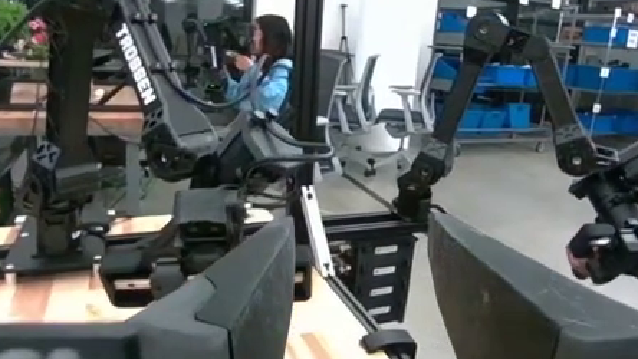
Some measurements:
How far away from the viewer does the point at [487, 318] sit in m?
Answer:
approx. 0.08 m
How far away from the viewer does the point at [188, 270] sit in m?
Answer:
approx. 0.42 m
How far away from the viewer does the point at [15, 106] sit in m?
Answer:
approx. 1.82 m
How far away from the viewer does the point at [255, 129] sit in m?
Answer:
approx. 0.46 m
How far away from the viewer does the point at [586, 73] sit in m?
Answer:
approx. 5.27 m
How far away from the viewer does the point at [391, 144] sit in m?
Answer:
approx. 4.05 m
